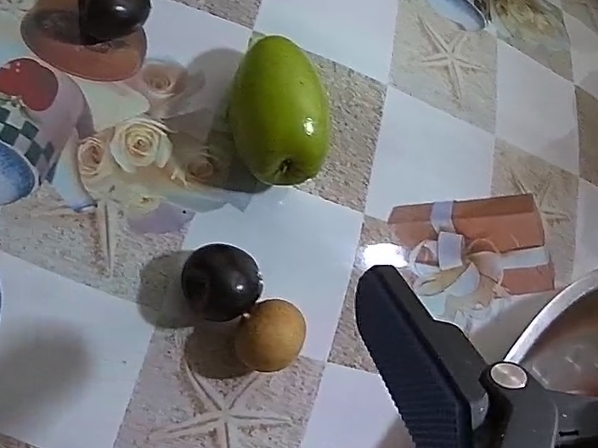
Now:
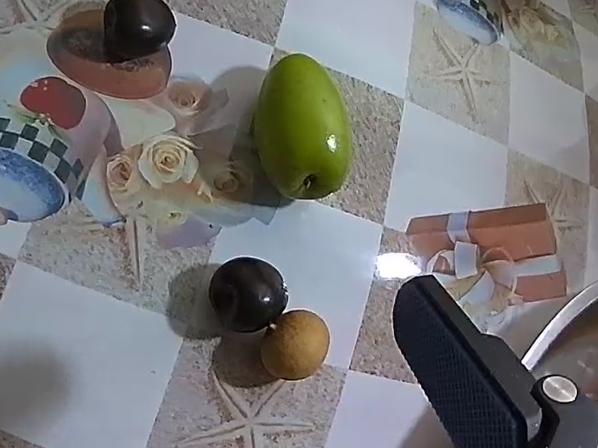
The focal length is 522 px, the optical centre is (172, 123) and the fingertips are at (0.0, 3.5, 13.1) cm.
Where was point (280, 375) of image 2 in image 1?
[255, 366]
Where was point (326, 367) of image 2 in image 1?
[303, 359]
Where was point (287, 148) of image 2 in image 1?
[262, 130]
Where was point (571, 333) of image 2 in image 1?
[559, 328]
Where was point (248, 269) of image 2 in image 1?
[221, 256]
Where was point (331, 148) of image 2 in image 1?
[308, 131]
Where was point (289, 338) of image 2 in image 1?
[263, 328]
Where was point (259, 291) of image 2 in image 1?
[233, 279]
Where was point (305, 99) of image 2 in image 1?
[281, 82]
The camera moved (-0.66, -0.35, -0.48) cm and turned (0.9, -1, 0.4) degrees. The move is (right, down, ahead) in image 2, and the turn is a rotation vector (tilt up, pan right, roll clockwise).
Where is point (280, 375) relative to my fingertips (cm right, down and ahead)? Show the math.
Match in image 1: (255, 366)
Lens distortion: too large to triangulate
Depth by eye ≈ 16.2 cm
Right of the camera ≈ 3.7 cm
Down from the camera ≈ 8.7 cm
Offset = (right, down, depth) − fingertips = (3.7, 8.7, 16.2) − (0.0, 3.5, 13.1) = (3.7, 5.2, 3.1) cm
If I closed now, would that point be between the fingertips? no
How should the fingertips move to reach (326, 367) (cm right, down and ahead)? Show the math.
Match in image 1: (303, 359)
Lens distortion: too large to triangulate
Depth by eye ≈ 17.9 cm
Right of the camera ≈ 5.9 cm
Down from the camera ≈ 9.4 cm
Offset = (right, down, depth) − fingertips = (5.9, 9.4, 17.9) − (0.0, 3.5, 13.1) = (5.9, 5.9, 4.8) cm
If I closed now, would that point be between the fingertips? no
